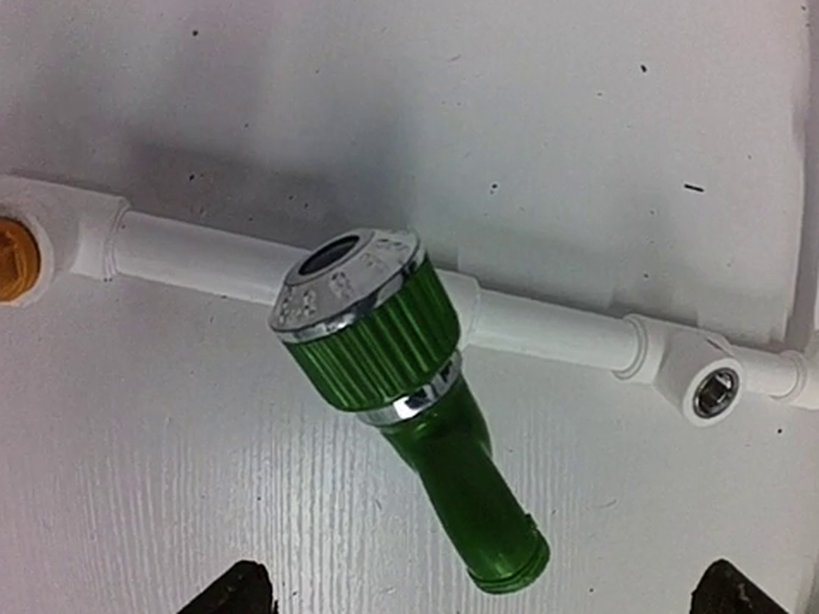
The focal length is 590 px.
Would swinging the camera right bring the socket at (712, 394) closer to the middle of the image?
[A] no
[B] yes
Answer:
[B]
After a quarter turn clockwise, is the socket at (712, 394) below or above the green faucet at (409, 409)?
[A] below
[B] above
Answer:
[A]
